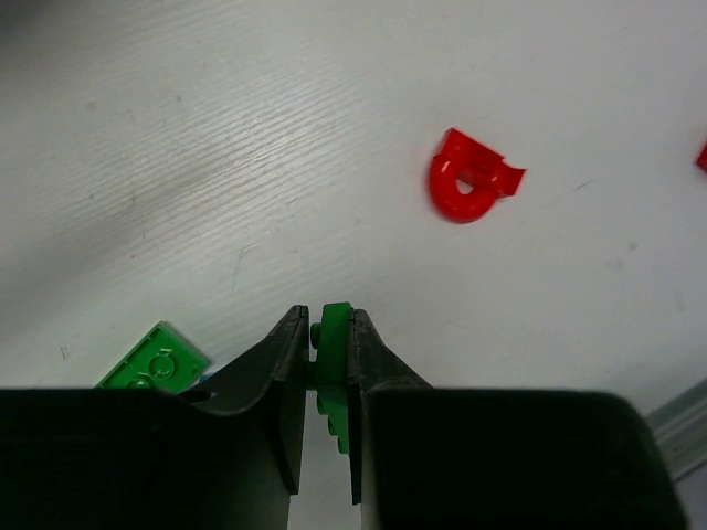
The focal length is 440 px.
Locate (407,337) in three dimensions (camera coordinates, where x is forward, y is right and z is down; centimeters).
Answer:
(24.6, 3.5, 3.9)

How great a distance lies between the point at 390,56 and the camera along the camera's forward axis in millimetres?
236

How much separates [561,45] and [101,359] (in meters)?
0.310

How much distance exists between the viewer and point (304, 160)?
0.755 ft

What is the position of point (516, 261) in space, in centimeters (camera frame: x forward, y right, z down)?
(25.6, 10.1, -0.5)

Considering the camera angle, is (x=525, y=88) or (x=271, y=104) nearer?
(x=271, y=104)

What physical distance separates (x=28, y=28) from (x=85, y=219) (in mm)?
92

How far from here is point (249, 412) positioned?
6.2 cm

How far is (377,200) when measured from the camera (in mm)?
239

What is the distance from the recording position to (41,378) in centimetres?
21.2

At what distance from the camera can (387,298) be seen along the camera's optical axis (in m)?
0.243

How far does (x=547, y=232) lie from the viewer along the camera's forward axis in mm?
259

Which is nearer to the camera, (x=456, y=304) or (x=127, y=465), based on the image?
(x=127, y=465)

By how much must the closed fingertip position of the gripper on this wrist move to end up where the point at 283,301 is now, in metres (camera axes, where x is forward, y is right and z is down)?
(0.083, -0.028, 0.001)

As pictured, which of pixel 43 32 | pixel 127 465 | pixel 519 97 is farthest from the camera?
pixel 519 97

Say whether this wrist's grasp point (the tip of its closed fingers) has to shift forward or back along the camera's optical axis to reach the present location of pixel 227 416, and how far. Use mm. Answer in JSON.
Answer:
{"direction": "back", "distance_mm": 101}

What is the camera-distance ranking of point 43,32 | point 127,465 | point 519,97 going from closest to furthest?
point 127,465 < point 43,32 < point 519,97

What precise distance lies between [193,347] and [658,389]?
29.2 centimetres

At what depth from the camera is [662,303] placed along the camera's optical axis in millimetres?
277

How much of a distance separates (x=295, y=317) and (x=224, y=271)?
0.346 ft

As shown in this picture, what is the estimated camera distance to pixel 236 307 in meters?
0.228

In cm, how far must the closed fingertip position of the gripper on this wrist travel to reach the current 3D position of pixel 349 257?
9.1

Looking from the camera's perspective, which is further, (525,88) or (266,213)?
(525,88)

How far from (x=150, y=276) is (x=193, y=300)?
2.4 centimetres

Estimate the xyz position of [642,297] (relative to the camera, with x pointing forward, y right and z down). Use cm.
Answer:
(27.4, 19.0, 1.8)

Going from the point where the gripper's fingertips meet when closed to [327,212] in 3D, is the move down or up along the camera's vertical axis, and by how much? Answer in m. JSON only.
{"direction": "up", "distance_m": 0.047}

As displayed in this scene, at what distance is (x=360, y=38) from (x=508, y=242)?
0.142 metres
